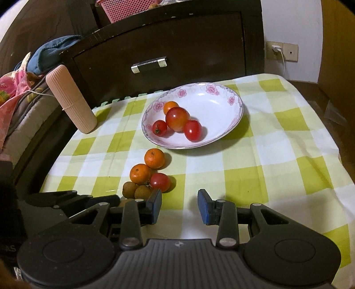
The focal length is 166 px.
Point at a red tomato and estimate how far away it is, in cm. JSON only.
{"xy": [160, 182], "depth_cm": 22.4}
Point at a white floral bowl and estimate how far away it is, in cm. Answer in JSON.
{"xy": [224, 104], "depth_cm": 30.1}
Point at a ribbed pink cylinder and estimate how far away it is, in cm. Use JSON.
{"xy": [71, 102], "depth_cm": 30.8}
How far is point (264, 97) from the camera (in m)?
0.295
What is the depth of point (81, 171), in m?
0.303
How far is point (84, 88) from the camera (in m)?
0.434
